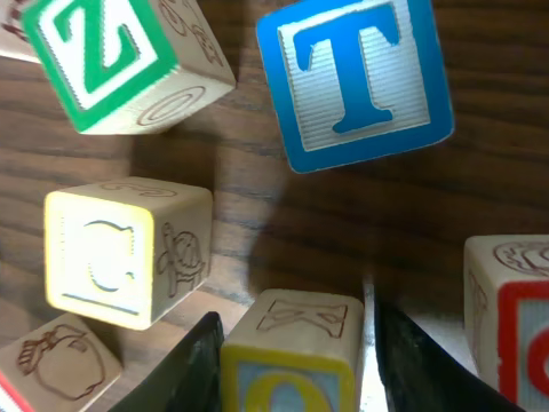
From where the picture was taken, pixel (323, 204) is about 10.2 cm away.
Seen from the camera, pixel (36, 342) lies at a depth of 11.9 cm.
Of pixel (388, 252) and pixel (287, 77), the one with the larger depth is pixel (388, 252).
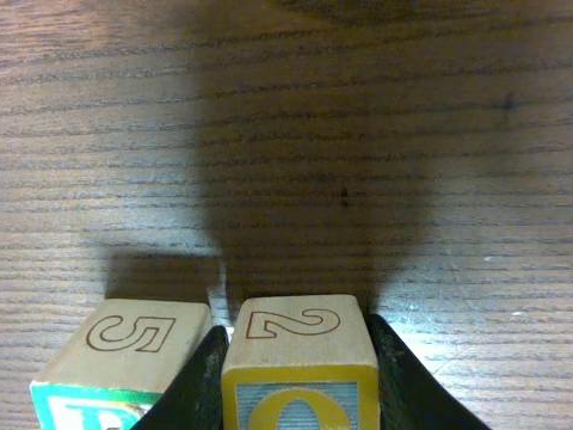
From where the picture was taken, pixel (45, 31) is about 8.3 cm away.
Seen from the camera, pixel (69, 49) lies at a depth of 8.4 cm.
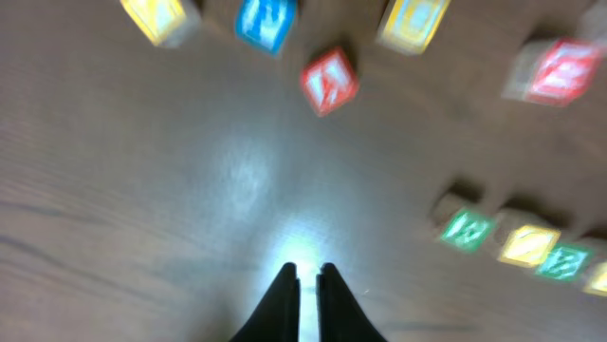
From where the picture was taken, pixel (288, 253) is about 28.4 cm away.
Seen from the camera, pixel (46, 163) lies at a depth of 26.6 cm.
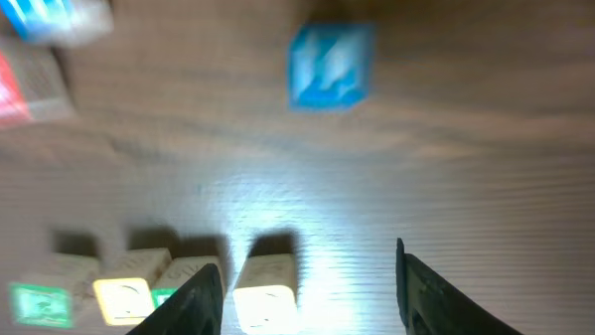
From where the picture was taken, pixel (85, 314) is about 21.7 cm away.
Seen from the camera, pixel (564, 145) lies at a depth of 16.5 cm.
